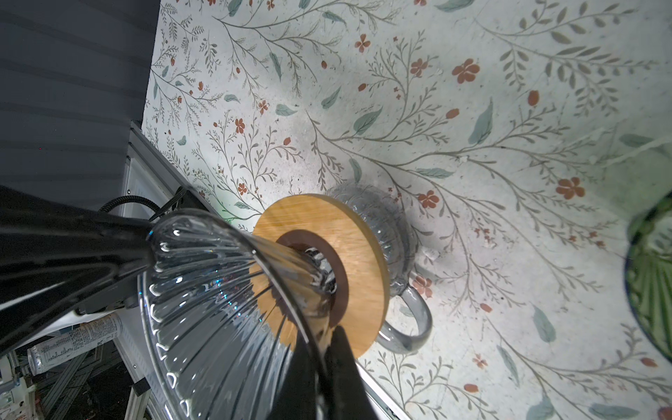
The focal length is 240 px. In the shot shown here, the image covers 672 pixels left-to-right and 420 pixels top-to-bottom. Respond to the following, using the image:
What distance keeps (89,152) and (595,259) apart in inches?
27.36

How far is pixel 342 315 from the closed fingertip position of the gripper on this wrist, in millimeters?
42

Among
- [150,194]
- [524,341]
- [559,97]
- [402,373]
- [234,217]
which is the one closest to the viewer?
[559,97]

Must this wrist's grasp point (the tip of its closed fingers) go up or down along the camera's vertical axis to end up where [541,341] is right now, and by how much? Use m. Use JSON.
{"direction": "down", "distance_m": 0.045}

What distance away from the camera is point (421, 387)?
22.5 centimetres

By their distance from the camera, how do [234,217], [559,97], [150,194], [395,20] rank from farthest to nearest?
[150,194], [234,217], [395,20], [559,97]

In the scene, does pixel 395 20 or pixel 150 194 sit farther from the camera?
pixel 150 194

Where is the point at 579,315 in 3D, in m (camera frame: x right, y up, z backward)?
(0.177, -0.072, -0.163)

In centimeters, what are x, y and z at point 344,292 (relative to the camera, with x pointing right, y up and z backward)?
(1.1, -4.6, -13.2)

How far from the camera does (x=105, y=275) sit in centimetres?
9.7

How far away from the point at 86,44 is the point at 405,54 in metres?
0.480

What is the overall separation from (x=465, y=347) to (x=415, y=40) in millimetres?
247

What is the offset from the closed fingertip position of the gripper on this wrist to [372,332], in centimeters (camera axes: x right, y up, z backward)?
(2.7, -1.3, -3.1)

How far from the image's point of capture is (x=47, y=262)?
8.2 centimetres

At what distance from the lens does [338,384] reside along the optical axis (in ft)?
0.212

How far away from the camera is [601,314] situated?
15.8 cm

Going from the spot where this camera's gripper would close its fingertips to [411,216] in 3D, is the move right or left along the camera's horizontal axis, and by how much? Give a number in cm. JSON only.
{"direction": "right", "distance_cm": 8.0}

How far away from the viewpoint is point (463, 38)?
0.179 metres

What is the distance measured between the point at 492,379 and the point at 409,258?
111 mm

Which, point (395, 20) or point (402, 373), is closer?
point (395, 20)

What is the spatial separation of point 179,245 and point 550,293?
24.1 centimetres

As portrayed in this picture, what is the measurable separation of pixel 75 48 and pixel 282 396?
0.544 m

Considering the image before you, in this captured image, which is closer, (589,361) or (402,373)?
(589,361)

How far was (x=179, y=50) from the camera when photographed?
1.177 ft

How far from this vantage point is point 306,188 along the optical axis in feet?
0.881

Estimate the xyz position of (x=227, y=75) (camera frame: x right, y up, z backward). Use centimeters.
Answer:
(-12.8, 16.0, -31.3)

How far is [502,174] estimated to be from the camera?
6.93 inches
